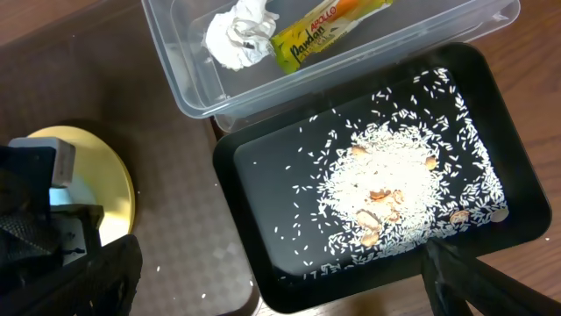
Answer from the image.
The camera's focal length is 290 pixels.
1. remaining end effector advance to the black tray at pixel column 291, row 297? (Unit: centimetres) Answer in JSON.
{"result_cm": 13.7}
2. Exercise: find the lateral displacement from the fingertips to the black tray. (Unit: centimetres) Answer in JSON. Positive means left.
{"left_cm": -1.3}
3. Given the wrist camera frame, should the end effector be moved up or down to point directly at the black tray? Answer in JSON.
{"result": "down"}
